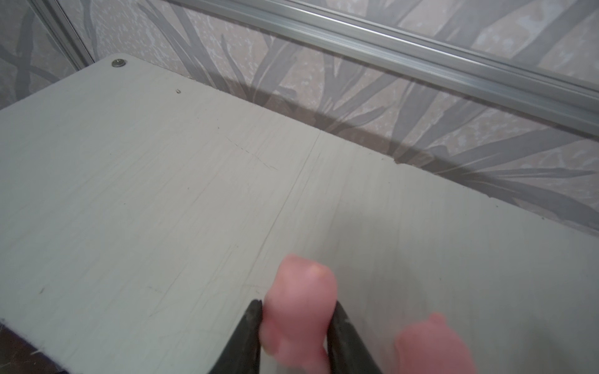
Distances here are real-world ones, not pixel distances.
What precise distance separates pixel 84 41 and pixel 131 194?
559 mm

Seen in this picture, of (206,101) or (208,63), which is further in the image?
(208,63)

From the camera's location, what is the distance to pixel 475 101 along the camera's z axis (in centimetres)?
26.1

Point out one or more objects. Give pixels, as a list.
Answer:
- pink pig (301,288)

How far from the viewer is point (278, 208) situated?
0.482 feet

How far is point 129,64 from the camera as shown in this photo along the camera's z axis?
8.68 inches

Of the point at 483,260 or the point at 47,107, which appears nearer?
the point at 483,260

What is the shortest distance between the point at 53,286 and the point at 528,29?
1.351 ft

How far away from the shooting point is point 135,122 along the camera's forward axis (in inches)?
6.99

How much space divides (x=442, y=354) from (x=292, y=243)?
0.084m

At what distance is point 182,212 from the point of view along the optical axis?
0.139 meters

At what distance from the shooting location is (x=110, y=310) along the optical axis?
106 mm

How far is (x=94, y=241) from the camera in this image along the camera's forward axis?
12.3 centimetres

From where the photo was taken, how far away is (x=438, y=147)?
1.049ft

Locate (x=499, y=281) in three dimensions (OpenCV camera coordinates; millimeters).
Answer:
(133, 55, 134)

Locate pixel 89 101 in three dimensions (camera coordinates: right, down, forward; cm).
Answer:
(-17.8, -7.2, 18.6)

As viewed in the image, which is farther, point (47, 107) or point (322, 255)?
point (47, 107)

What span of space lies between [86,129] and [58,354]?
147 millimetres
